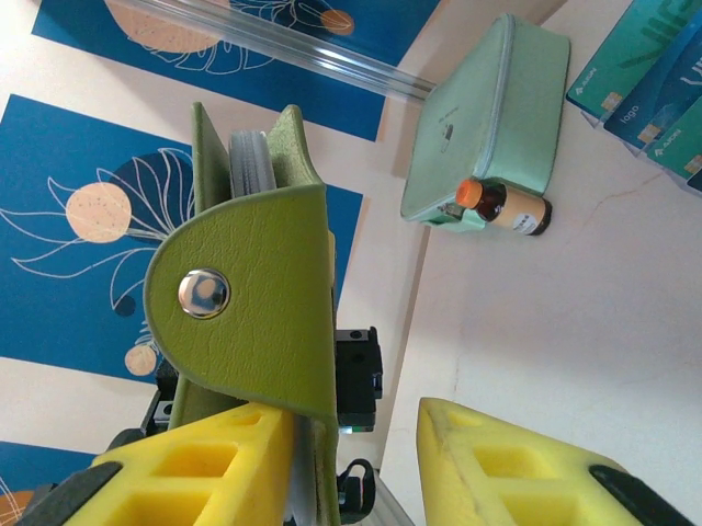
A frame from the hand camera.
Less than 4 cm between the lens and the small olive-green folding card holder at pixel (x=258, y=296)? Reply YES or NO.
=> NO
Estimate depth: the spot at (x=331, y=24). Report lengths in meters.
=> 0.744
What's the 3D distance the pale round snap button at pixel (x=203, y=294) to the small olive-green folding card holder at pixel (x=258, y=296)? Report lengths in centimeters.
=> 1.0
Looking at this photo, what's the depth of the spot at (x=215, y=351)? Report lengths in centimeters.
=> 8.0
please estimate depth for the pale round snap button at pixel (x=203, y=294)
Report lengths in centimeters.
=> 8.1
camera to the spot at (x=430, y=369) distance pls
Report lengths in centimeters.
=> 65.4
